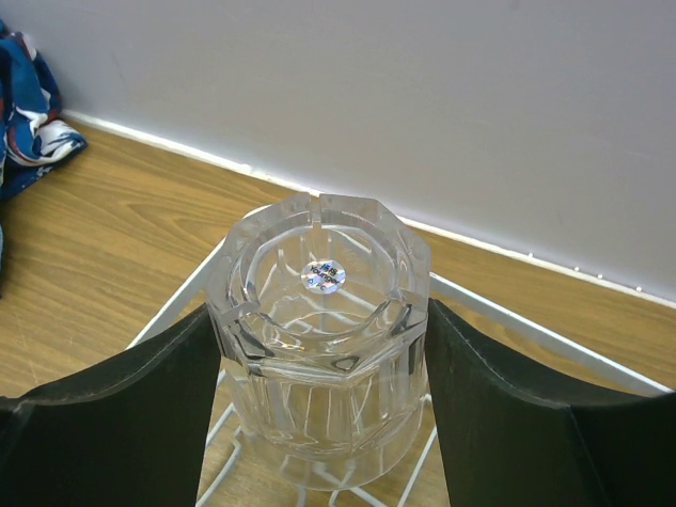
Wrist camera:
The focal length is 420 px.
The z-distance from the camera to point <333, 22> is 242 mm.
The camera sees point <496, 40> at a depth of 215 mm.
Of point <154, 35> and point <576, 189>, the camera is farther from point <154, 35>.
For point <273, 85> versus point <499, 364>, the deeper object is point <273, 85>.
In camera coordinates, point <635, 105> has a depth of 212 mm.
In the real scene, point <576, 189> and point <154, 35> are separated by 310 mm, point to point.
